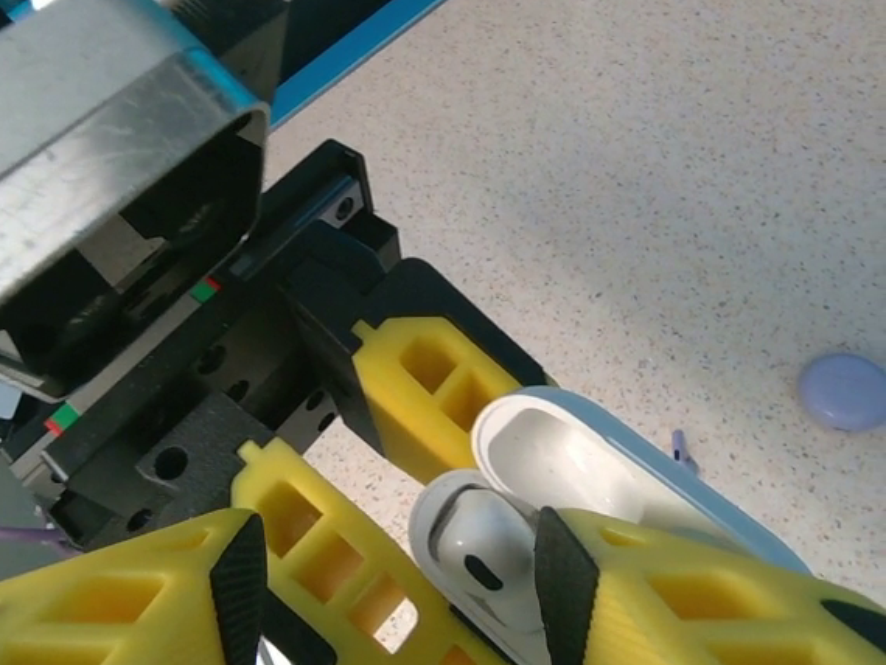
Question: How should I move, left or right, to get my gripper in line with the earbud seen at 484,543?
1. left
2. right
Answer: 2

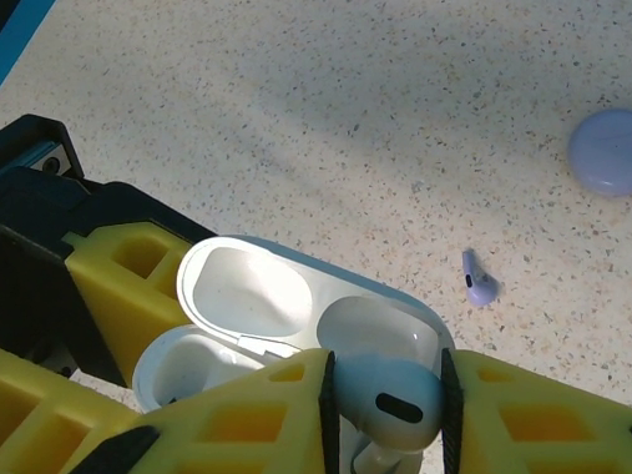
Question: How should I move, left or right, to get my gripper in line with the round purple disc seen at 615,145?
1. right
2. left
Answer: 1

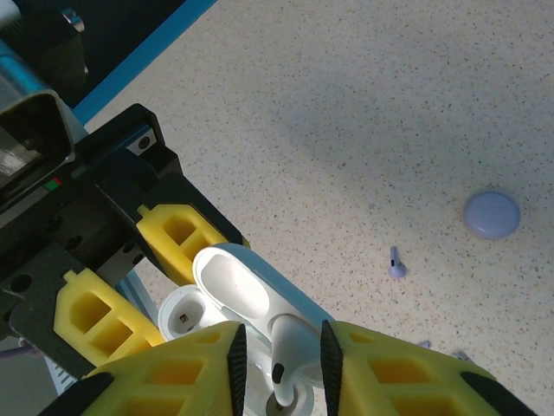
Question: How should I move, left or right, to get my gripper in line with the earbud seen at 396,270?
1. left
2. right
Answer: 2

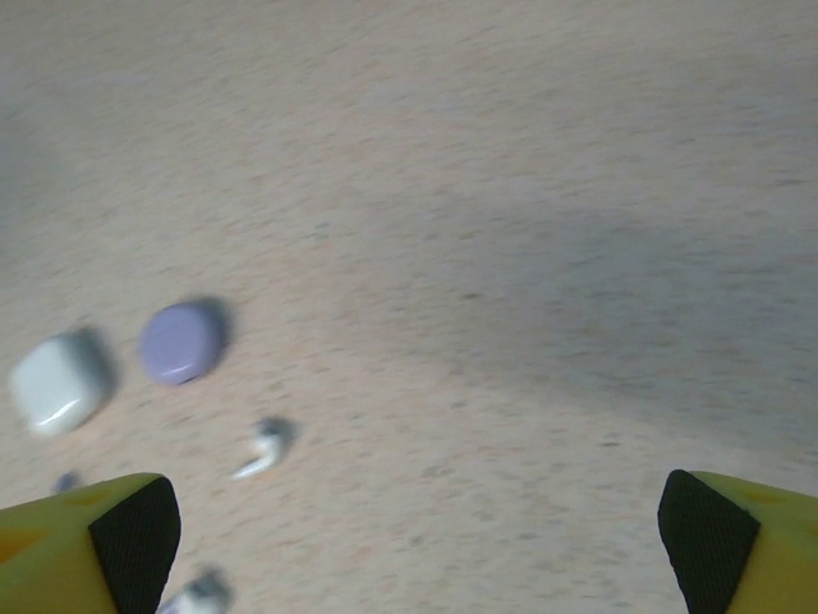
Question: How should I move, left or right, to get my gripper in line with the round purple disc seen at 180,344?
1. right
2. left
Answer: 2

